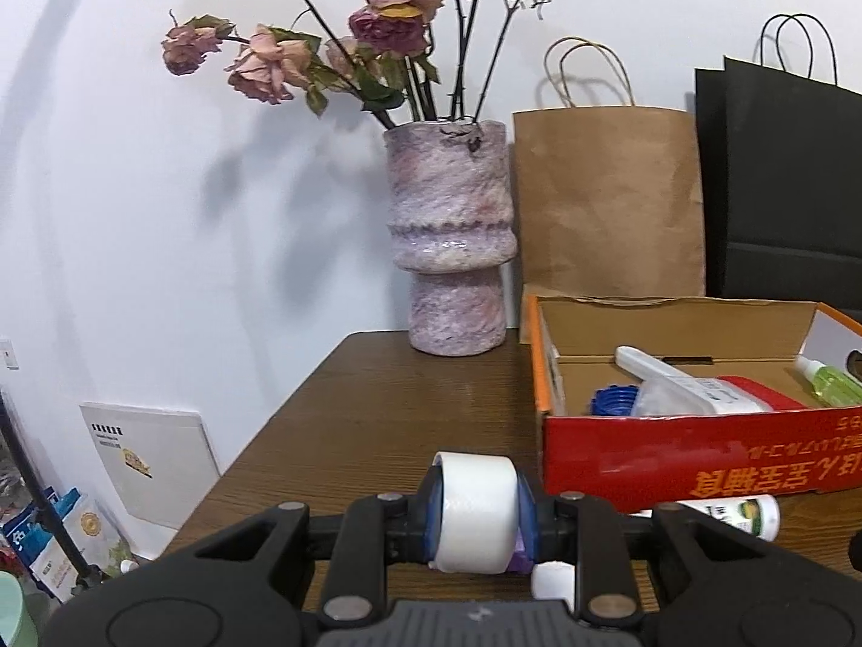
Treating the image as a 2D array with row 0 at the bottom, is the vase in a lower-numbered row than the white tape roll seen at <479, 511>? Answer: No.
To find the matte black paper bag seen at <795, 155> in a copy of this photo flipped top-to-bottom, should you look on the right or left? Answer: Right.
A horizontal line sweeps down the photo from the top edge. Which of the white tape roll or the vase does it touch first? Answer: The vase.
From the viewpoint of someone looking back toward the camera, is the cardboard box seen at <637, 462> on their right or left? Answer: Left.
If a marble started at the matte black paper bag seen at <795, 155> and rolled straight toward the left edge of the photo, would it cross the photo's centre line? Answer: Yes.
